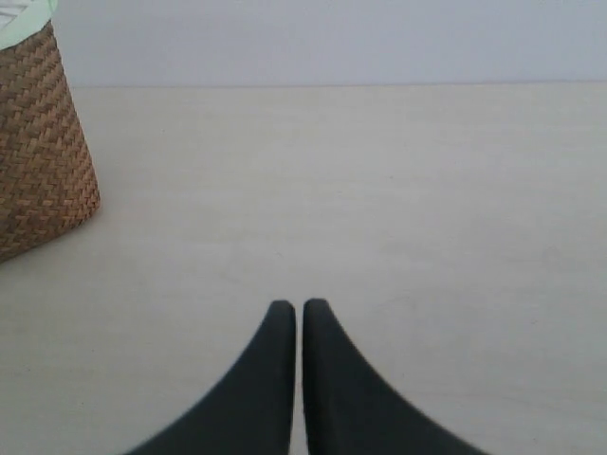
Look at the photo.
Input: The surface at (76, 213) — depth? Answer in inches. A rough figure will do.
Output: 17 in.
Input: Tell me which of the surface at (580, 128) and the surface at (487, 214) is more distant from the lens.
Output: The surface at (580, 128).
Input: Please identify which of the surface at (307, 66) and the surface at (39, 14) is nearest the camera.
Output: The surface at (39, 14).
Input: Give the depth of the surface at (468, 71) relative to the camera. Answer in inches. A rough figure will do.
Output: 25 in.
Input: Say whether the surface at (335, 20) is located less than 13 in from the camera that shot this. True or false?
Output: False.
